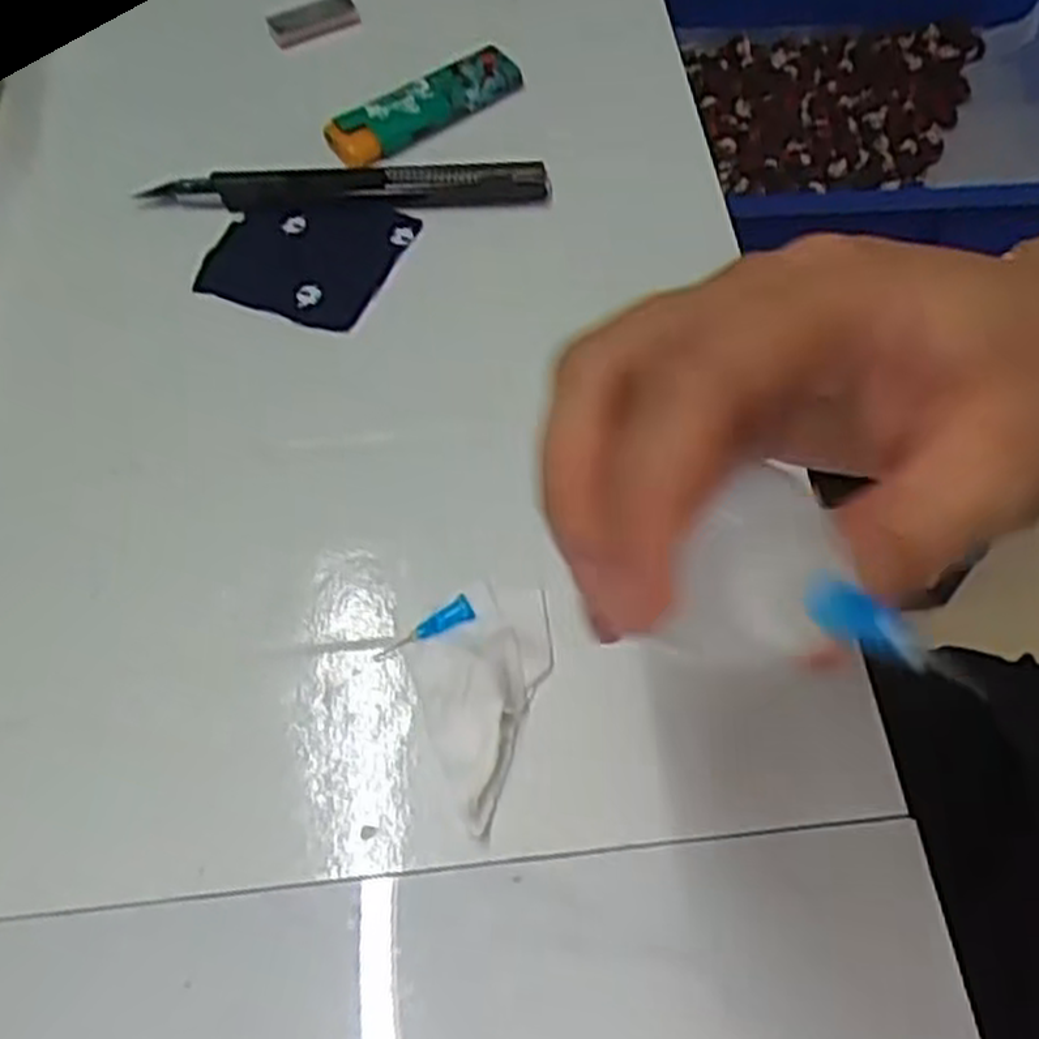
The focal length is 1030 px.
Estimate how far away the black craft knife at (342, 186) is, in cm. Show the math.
Edges: (137, 194), (548, 183)
Real size across the line of sight ≈ 15.0 cm
Size in the image = √((548 - 137)² + (194 - 183)²) = 411 px
Depth = focal length · real size / size in the image = 1030 · 15.0 / 411 = 37.6 cm
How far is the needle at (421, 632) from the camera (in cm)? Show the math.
Edges: (375, 659), (466, 596)
Real size across the line of sight ≈ 3.1 cm
Size in the image = √((466 - 375)² + (659 - 596)²) = 111 px
Depth = focal length · real size / size in the image = 1030 · 3.1 / 111 = 28.8 cm
